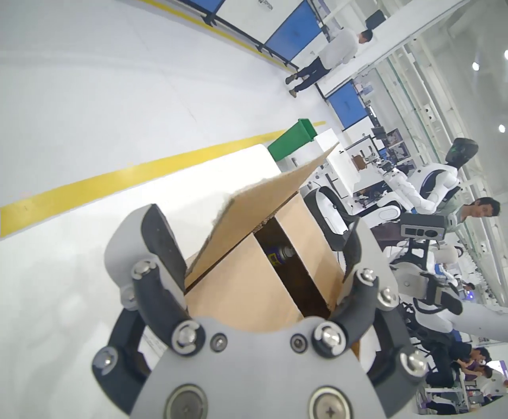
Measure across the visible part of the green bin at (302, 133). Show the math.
True size: about 20.4 cm
Opposite edges: (286, 131), (297, 148)
Size in pixels = sqrt((297 - 286)^2 + (148 - 131)^2) = 20 px
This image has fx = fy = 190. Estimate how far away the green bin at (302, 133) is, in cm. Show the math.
Distance from the camera = focal length * true size / size in pixels = 190 * 20.4 / 20 = 193.8 cm
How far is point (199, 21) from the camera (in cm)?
205.5
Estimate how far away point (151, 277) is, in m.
0.07
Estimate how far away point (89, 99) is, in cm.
90.7
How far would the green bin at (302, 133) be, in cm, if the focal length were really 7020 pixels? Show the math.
Distance from the camera = focal length * true size / size in pixels = 7020 * 20.4 / 20 = 7160.4 cm
